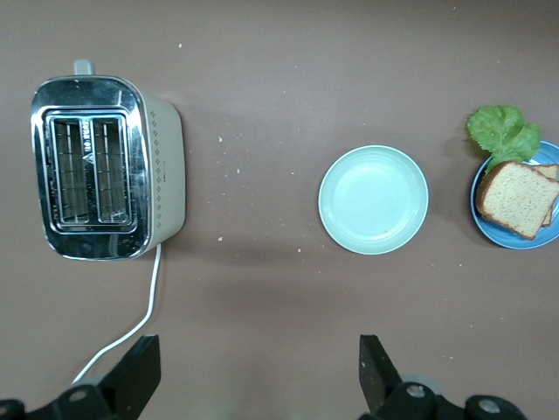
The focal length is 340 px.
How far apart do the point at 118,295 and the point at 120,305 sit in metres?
0.022

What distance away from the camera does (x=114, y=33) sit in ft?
1.965

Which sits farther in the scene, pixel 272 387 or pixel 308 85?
pixel 272 387

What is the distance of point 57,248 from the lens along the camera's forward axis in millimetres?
464

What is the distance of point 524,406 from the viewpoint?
0.691 m

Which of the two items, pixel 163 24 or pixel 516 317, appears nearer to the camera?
pixel 163 24

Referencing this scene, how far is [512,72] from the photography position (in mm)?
601

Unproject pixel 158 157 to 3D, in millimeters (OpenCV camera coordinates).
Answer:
(-178, -80, 485)

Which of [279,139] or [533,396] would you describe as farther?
[533,396]

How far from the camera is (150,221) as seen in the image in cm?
46.8

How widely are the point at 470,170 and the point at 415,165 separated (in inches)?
4.46

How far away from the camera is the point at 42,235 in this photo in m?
0.652

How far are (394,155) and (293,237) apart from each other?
238 mm

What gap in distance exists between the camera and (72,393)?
0.103 meters

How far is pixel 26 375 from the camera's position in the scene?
695 mm

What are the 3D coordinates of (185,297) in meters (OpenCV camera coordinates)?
(-0.191, 0.165, 0.666)

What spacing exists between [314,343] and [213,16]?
2.104ft
